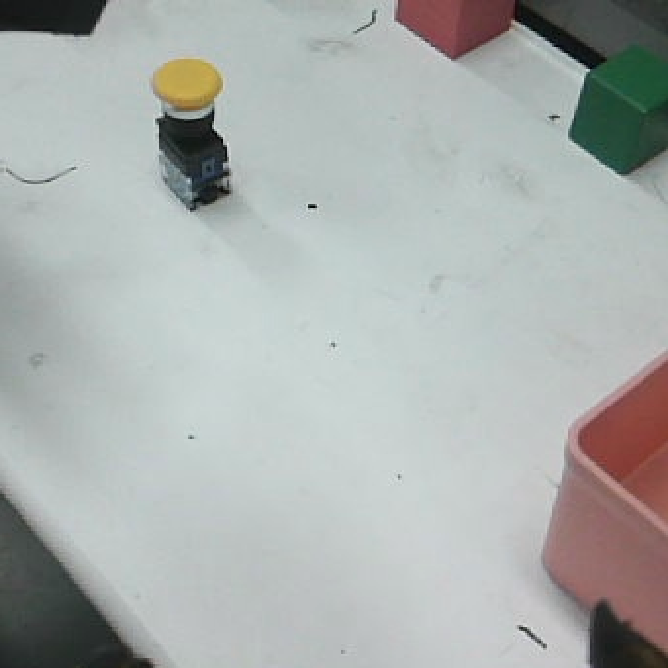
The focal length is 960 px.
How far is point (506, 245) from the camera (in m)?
0.57
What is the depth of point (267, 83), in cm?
64.2
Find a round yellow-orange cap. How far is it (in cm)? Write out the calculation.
Location: (185, 83)
Endpoints: (153, 85), (222, 85)
Size in pixels = 222 − 153 = 69 px
True size ≈ 3.6 cm
Depth = focal length × true size ÷ size in pixels = 960 × 3.6 ÷ 69 = 50.1 cm
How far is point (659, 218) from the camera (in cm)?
59.4
